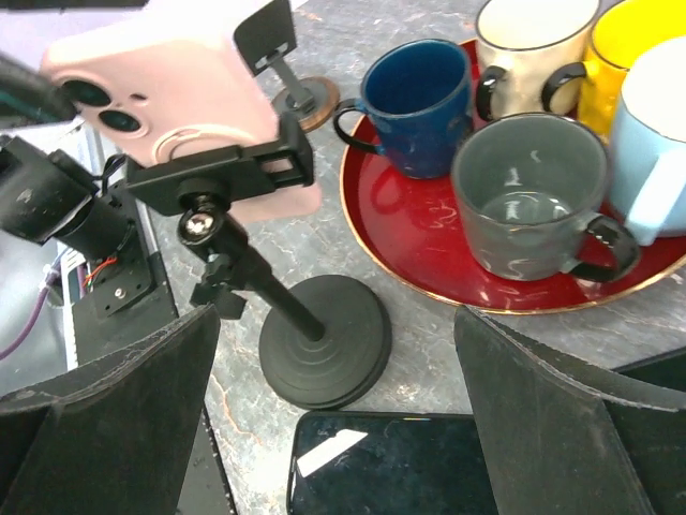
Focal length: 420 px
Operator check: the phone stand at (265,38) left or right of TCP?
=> The phone stand at (265,38) lies to the gripper's left.
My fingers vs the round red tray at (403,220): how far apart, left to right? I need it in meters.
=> Lining my fingers up with the round red tray takes a sideways move of 0.059 m right.
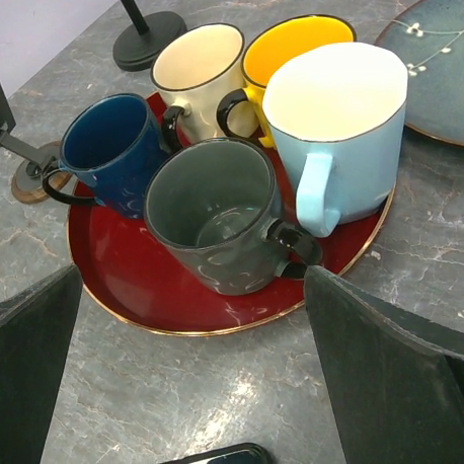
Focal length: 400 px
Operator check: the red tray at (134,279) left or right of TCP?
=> The red tray lies to the gripper's left.
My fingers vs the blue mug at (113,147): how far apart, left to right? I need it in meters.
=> Lining my fingers up with the blue mug at (113,147) takes a sideways move of 0.078 m left.
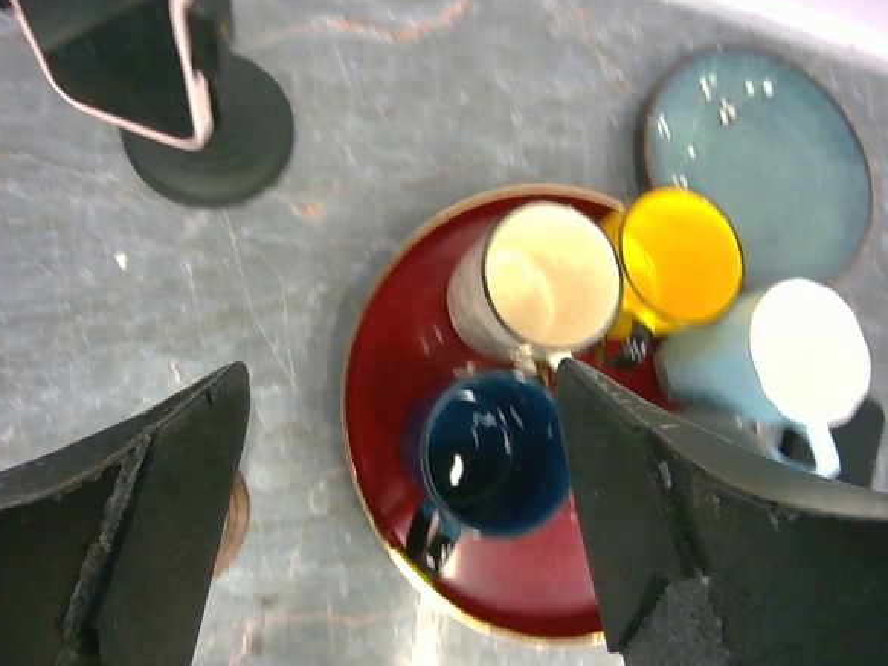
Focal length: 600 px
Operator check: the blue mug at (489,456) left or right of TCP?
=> The blue mug at (489,456) lies to the gripper's right.
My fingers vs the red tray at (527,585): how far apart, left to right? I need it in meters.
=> Lining my fingers up with the red tray takes a sideways move of 0.080 m right.
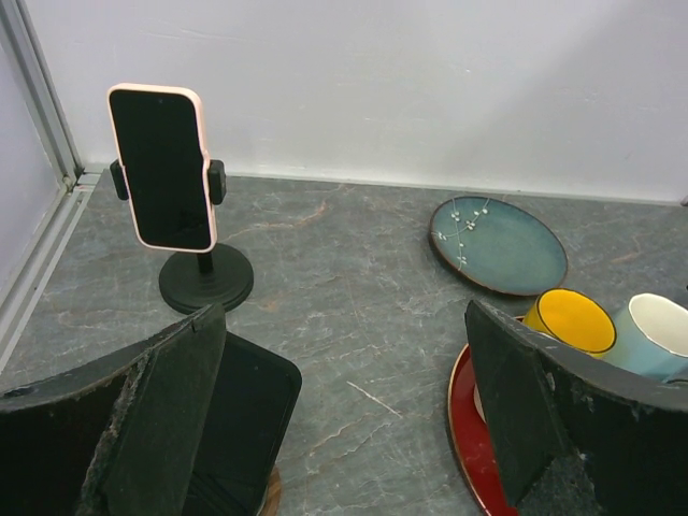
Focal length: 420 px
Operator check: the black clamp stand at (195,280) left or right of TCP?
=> The black clamp stand lies to the gripper's left.
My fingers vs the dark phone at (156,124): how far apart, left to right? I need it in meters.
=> Lining my fingers up with the dark phone at (156,124) takes a sideways move of 0.156 m left.
